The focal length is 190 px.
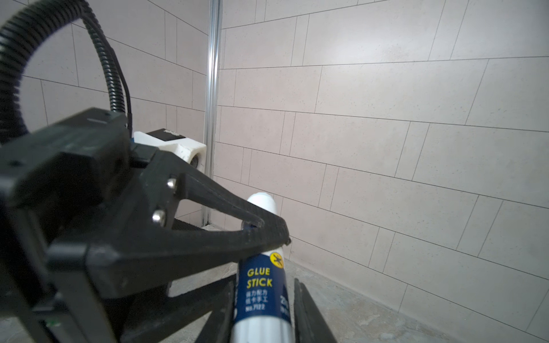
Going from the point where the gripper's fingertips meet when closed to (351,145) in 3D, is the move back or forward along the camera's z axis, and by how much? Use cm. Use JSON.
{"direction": "forward", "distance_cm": 44.9}

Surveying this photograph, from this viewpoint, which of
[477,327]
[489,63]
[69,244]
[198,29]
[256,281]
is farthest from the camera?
[198,29]

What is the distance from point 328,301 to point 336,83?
1.845 ft

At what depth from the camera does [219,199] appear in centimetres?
10.6

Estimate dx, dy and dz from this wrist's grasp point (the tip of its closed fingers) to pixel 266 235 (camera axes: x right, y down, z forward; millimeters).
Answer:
(2, -26, 6)

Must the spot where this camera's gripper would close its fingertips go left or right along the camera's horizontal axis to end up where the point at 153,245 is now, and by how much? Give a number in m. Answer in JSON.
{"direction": "left", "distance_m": 0.037}

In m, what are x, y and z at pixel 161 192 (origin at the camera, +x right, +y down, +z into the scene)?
(-0.046, 0.003, 0.086)

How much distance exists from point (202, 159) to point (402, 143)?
0.514 meters

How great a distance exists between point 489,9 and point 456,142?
0.240 metres

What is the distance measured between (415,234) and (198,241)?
60.1 centimetres

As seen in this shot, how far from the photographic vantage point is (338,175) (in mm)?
573

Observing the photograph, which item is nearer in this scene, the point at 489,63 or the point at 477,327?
the point at 489,63

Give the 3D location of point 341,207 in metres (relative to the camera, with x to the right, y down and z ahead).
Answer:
(0.233, 0.066, 0.581)

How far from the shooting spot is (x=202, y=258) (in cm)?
7.7

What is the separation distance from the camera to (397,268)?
0.529 meters

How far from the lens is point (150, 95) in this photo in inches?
23.07

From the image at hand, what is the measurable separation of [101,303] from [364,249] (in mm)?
627

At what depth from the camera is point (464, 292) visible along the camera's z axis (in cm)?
46.1

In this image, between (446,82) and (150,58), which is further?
(150,58)

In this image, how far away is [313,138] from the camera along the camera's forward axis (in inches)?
23.39

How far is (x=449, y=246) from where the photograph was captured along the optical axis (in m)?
0.466

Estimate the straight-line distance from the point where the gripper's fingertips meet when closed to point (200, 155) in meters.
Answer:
0.129

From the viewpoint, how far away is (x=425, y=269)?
496 millimetres

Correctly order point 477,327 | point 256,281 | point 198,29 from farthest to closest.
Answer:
1. point 198,29
2. point 477,327
3. point 256,281

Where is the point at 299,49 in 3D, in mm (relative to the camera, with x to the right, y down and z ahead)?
(104, -382, 578)

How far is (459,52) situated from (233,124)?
63.3 cm
